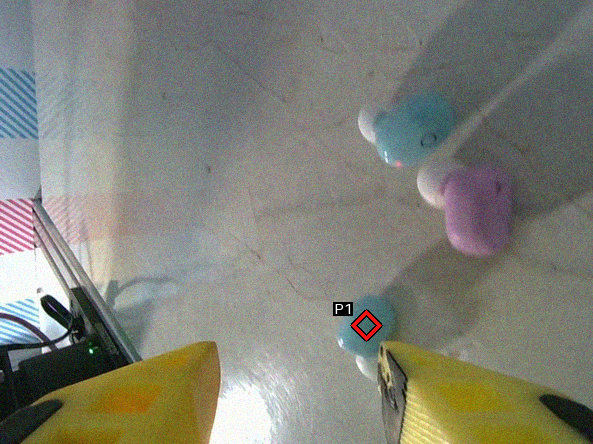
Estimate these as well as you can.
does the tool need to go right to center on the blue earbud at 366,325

Yes.

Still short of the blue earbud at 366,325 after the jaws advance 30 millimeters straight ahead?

No.

